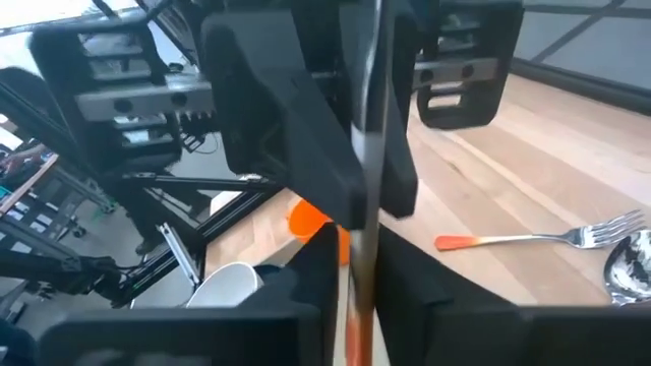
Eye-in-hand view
For an observer opposite the camera and looking at it, does the spoon seen at [630, 265] appear to the left of the fork seen at [529, 239]?
Answer:
yes
If I nudge the fork seen at [529, 239] horizontally to decrease its separation from the gripper, does it move right or left?
Answer:
left
For someone facing the lens head-on, which arm, left or right, would have to reach across their body to touch the spoon seen at [630, 265]?
Answer:
right
